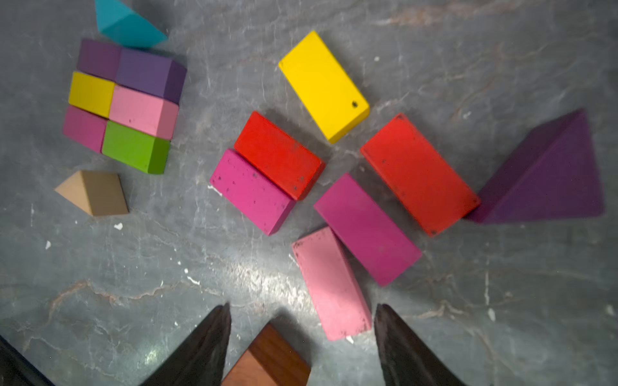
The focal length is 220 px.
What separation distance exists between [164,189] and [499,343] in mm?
255

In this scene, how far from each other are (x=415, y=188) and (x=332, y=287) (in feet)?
0.239

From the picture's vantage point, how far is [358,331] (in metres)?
0.128

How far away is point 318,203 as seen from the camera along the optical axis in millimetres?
135

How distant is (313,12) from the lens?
0.152 meters

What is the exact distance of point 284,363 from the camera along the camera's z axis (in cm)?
14.2

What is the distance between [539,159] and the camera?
0.303 ft

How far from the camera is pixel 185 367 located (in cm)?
6.2

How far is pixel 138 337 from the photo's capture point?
0.200m

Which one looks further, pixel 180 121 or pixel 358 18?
pixel 180 121

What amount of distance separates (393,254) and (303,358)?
0.098m

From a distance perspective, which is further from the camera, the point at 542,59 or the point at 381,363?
the point at 542,59

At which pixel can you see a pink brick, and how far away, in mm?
(331,284), 134 mm

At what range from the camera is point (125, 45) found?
0.192 m

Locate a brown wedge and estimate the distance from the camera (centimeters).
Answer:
[267, 361], 13.6 centimeters

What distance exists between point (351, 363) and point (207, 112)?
0.668 ft

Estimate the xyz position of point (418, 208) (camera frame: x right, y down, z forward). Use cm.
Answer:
(6.4, 0.8, 11.8)

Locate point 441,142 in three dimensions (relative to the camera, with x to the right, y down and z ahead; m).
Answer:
(0.082, -0.028, 0.128)

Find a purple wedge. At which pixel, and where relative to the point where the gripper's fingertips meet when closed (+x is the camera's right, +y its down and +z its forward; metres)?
(548, 180), offset (0.103, -0.055, -0.004)
